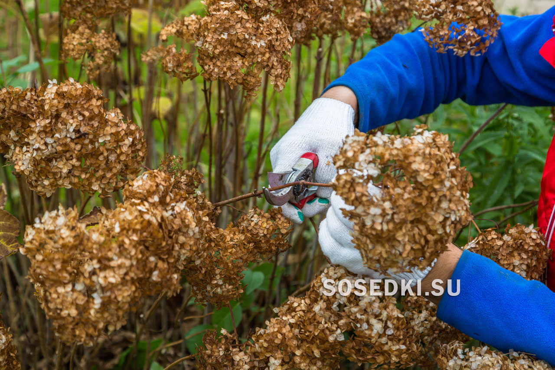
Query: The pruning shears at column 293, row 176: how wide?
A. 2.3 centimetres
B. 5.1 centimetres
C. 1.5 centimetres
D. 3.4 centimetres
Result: B
